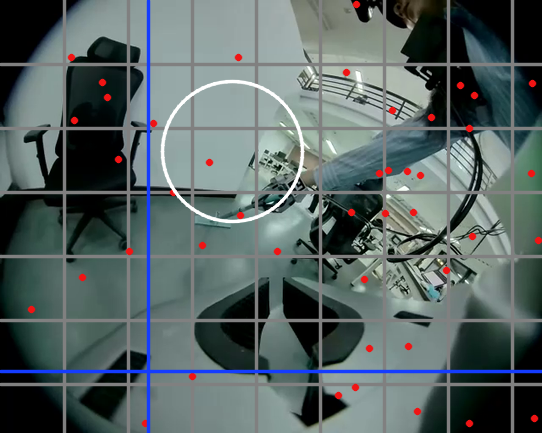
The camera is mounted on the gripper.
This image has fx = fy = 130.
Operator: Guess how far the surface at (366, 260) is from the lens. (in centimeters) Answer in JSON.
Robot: {"value_cm": 278}
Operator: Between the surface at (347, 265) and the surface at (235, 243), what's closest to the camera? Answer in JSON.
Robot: {"value": "surface at (235, 243)"}
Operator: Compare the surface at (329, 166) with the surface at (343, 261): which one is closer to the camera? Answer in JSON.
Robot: {"value": "surface at (329, 166)"}
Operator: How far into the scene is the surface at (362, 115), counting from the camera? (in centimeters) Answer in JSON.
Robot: {"value_cm": 200}
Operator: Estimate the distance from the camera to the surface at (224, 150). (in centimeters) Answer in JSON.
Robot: {"value_cm": 125}
